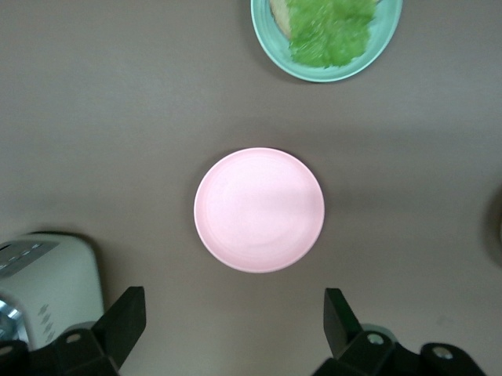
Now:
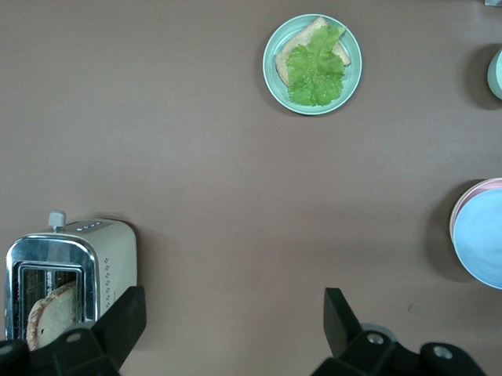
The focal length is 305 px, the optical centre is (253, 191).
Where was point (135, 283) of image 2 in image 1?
[101, 310]
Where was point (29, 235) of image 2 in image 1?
out of view
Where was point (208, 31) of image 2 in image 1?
out of view
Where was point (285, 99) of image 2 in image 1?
[284, 59]
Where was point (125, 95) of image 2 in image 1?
[52, 60]
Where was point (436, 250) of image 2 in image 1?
[479, 254]
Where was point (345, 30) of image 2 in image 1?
out of view
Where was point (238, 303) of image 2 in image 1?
[231, 323]
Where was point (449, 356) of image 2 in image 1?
on the gripper
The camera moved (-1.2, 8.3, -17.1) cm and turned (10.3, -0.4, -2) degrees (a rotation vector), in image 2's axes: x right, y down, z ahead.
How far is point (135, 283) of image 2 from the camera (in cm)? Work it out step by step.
Same point in image 1: (101, 310)
Lens distortion: small
Corrected for the turn = (101, 310) rotated by (-10.3, 0.4, 2) degrees = (84, 372)
Parallax in y = 372 - 283 = 89 px
Pixels from centre = 372 - 191 = 181 px
Depth = (focal length · move down - pixels from centre · move ahead) / parallax = (305 · 8.3 - 181 · (-17.1)) / 89 = (2531.5 - (-3095.1)) / 89 = 5626.6 / 89 = 63.2 cm
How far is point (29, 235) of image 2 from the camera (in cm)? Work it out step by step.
Same point in image 1: out of view, so can't triangulate
Estimated depth ≈ 48.2 cm
